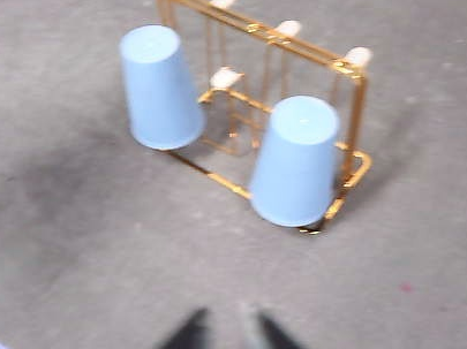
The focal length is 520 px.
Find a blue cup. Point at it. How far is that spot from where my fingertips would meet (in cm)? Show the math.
Where the fingertips would meet: at (234, 318), depth ~ 13.4 cm
Blue cup: at (291, 186), depth ~ 46.6 cm
Forward = object depth - fingertip depth = 46.6 - 13.4 = 33.2 cm
Right of the fingertips ~ 5.0 cm
Down from the fingertips ~ -5.5 cm
Total distance = sqrt(forward**2 + right**2 + down**2) = sqrt(33.2**2 + 5.0**2 + (-5.5)**2) = 34.0 cm
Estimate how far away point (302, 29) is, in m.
0.73
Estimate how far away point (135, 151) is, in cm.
61.9
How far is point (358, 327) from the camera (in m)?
0.48
